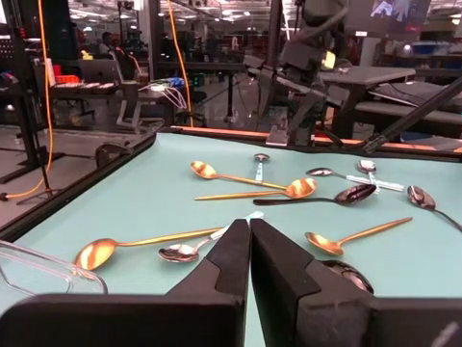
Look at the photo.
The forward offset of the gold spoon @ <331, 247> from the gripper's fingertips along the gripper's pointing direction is 22.6 centimetres.
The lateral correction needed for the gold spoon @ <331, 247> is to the right.
